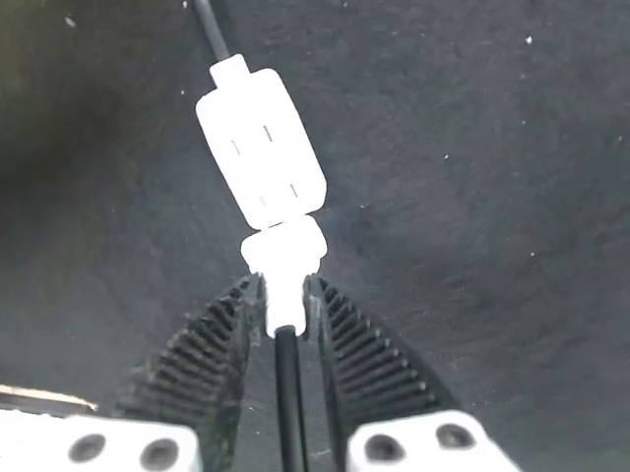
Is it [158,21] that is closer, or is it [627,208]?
[158,21]

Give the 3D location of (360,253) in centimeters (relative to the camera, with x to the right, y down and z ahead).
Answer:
(2.1, 1.0, 18.4)

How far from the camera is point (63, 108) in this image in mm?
160

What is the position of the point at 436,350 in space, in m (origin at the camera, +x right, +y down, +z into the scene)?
(0.058, 0.056, 0.206)

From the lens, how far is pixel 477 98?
0.157m

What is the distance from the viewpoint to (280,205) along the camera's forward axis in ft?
0.484

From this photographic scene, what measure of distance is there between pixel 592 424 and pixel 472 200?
0.146 metres

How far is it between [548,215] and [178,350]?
0.487ft

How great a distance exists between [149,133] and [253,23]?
0.054 meters

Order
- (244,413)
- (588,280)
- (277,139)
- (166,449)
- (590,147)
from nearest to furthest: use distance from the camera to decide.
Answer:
(166,449), (277,139), (590,147), (588,280), (244,413)

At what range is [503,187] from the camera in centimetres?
17.1

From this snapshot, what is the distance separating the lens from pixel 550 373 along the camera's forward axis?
8.33 inches

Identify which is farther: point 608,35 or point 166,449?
point 608,35

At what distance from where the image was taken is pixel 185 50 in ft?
0.495

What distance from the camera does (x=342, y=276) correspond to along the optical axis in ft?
0.621

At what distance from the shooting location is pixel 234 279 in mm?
190

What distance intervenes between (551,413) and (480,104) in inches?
6.38

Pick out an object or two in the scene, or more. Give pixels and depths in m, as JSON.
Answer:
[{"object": "white outlet block", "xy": [261, 151], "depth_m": 0.144}, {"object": "white two-prong plug", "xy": [283, 258], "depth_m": 0.135}]
